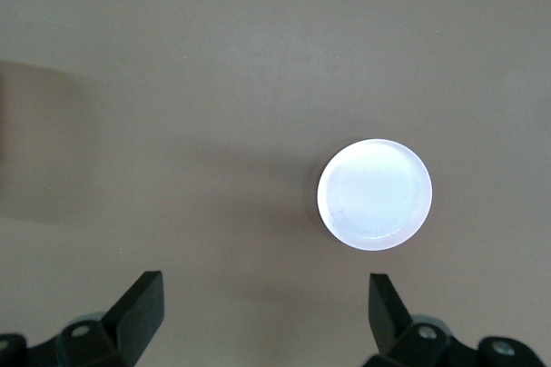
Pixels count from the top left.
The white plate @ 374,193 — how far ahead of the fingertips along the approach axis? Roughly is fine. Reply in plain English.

The fingertips would draw level with the white plate @ 374,193 after a forward move of 41 cm.

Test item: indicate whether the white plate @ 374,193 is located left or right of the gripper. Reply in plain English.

Horizontally, the white plate @ 374,193 is offset from the gripper to the right.

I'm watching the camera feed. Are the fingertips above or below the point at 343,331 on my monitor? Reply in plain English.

The fingertips appear above the point at 343,331 in the image.

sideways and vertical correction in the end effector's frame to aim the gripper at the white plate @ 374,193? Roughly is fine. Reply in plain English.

In the gripper's frame, pointing the fingers straight at the white plate @ 374,193 calls for a shift of 15 cm right and 5 cm down.

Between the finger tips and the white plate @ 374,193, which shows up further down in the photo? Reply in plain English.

In the photo, the finger tips appear further down.

